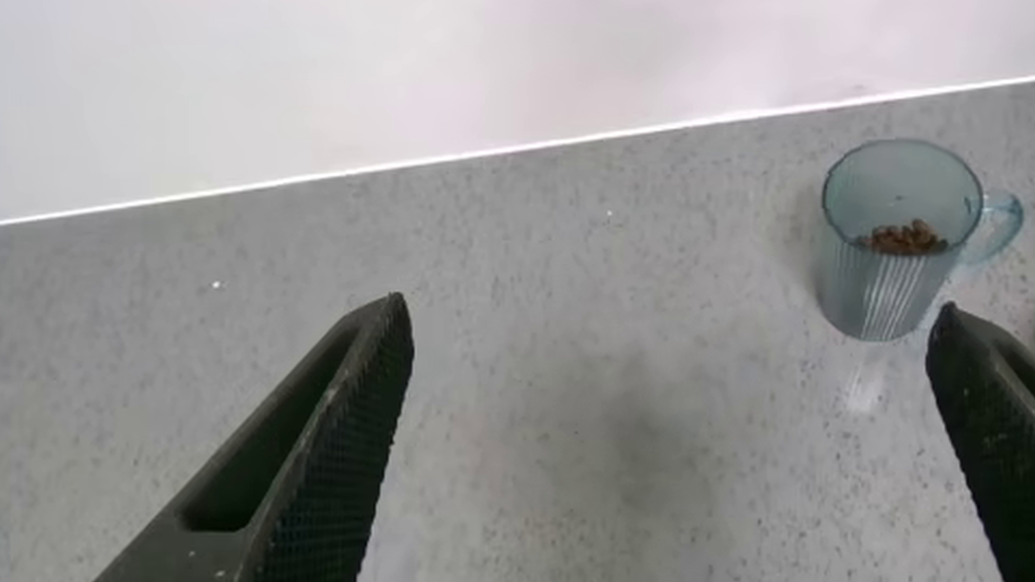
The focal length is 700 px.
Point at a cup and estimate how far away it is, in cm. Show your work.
Position in the image: (900, 181)
Opposite edges: (819, 297), (964, 163)
Apparent size = sqrt((964 - 819)^2 + (297 - 163)^2) = 197 px
Physical size: about 11.3 cm
Distance from the camera = focal length * physical size / apparent size = 700 * 11.3 / 197 = 40.2 cm
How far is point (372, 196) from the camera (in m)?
0.605
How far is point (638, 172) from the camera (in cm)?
56.5
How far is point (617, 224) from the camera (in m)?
0.544
